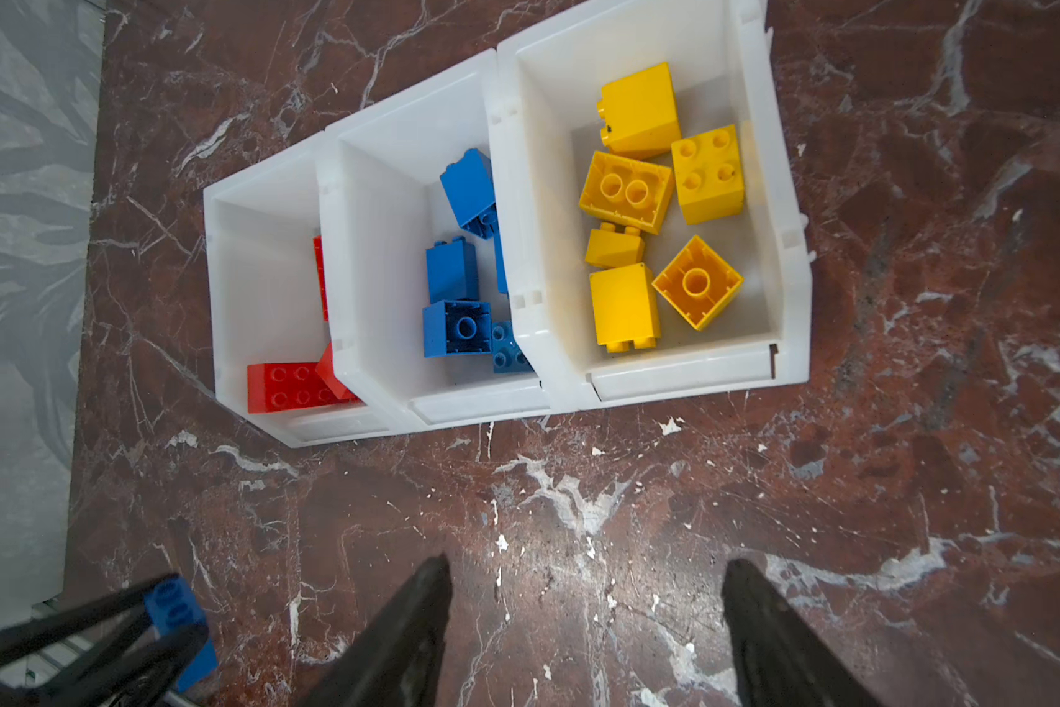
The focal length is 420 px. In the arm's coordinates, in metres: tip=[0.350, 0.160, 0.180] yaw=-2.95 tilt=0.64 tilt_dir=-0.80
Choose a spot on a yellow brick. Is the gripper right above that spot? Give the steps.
Yellow brick: pixel (697, 283)
Where the gripper would land: (683, 442)
Gap right in the image: about 0.013 m
Gap up in the image: about 0.084 m
Image right, in the arm's axes = (cos(yaw), sin(yaw)) = (cos(-2.95), sin(-2.95)) = (-0.982, -0.190)
Image up, in the arm's axes = (-sin(yaw), cos(yaw)) = (0.190, -0.982)
Move = gap right * image right + gap up * image up = 0.013 * (-0.982, -0.190) + 0.084 * (0.190, -0.982) = (0.003, -0.085) m
New position = tip + move = (0.350, 0.160) + (0.003, -0.085) = (0.353, 0.075) m
Length of the move = sqrt(0.003^2 + (-0.085)^2) = 0.085 m
Lined up (within 0.02 m)? 0.085 >= 0.02, so no
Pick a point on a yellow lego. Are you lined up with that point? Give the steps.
Yellow lego: pixel (635, 107)
Where the gripper would land: (683, 442)
Gap right in the image: about -0.018 m
Gap up in the image: about 0.178 m
Image right, in the arm's axes = (cos(yaw), sin(yaw)) = (cos(-2.95), sin(-2.95)) = (-0.982, -0.190)
Image up, in the arm's axes = (-sin(yaw), cos(yaw)) = (0.190, -0.982)
Move = gap right * image right + gap up * image up = -0.018 * (-0.982, -0.190) + 0.178 * (0.190, -0.982) = (0.051, -0.171) m
New position = tip + move = (0.350, 0.160) + (0.051, -0.171) = (0.401, -0.011) m
Length of the move = sqrt(0.051^2 + (-0.171)^2) = 0.178 m
Lined up (within 0.02 m)? 0.178 >= 0.02, so no
